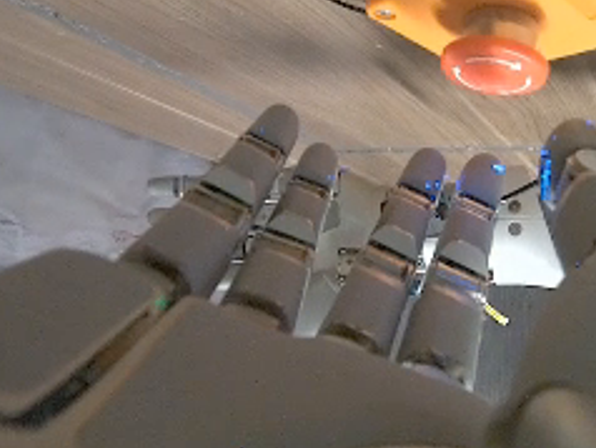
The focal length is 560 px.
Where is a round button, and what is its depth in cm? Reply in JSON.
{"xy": [497, 66], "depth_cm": 19.7}
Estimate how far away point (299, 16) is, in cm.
37.2
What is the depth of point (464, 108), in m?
0.500
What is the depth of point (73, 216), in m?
0.703
